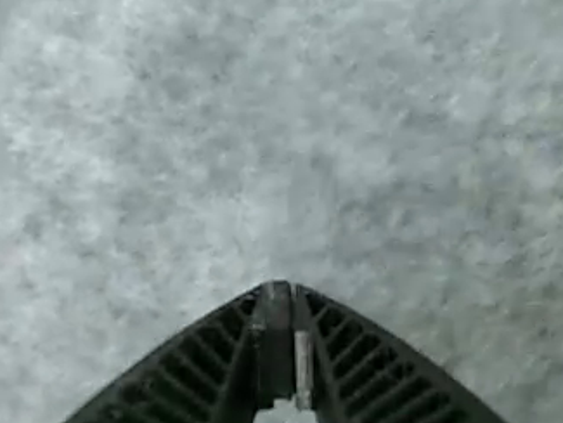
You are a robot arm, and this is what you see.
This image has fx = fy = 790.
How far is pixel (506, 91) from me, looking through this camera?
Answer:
11.2 cm
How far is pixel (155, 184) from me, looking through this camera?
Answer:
11.5 cm
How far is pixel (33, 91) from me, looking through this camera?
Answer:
11.2 cm
